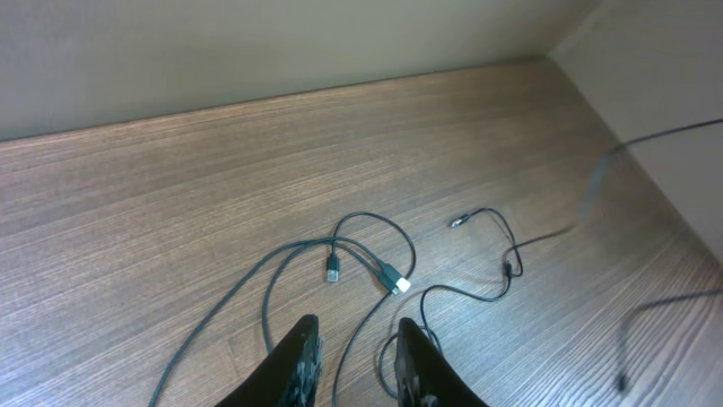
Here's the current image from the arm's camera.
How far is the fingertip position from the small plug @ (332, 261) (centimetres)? 35.4 centimetres
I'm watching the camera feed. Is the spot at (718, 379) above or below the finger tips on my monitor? below
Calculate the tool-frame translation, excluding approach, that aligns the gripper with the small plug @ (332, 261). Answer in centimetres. 3.6 centimetres to the left, 18.6 centimetres down
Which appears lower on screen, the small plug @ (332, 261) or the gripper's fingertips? the gripper's fingertips
